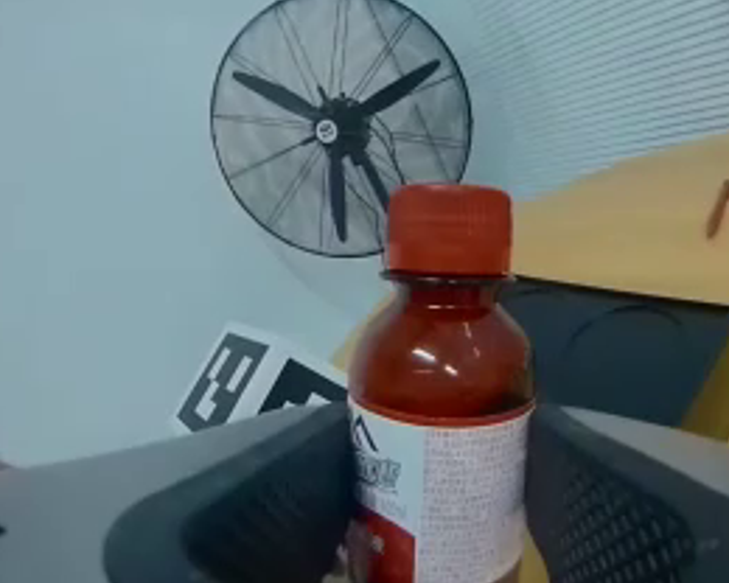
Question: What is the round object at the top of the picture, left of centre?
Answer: It is a black fan with a circular wire guard.

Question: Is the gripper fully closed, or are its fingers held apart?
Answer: Held apart, partly open.

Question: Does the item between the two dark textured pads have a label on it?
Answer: Yes, it has a printed label on it.

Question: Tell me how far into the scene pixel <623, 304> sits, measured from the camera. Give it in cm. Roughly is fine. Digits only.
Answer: 29

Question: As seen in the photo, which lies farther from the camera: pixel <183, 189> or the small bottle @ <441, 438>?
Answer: pixel <183, 189>

